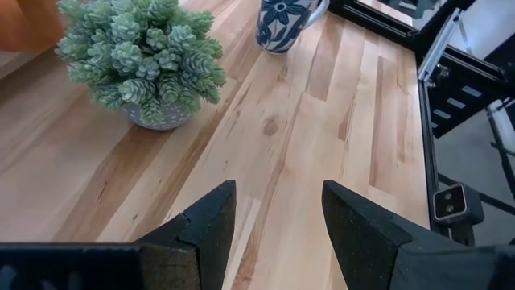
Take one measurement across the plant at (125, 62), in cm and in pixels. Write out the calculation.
Real size ≈ 12.5 cm
Opposite edges: (70, 62), (214, 62)
Size in the image = 214 − 70 = 144 px
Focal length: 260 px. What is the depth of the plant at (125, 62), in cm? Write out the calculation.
Distance from the camera = focal length × real size ÷ size in the image = 260 × 12.5 ÷ 144 = 22.6 cm
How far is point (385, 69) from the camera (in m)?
0.540
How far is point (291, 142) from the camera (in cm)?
36.1
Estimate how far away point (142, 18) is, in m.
0.222
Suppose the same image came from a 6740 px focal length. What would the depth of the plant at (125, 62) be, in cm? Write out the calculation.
Distance from the camera = focal length × real size ÷ size in the image = 6740 × 12.5 ÷ 144 = 585.1 cm
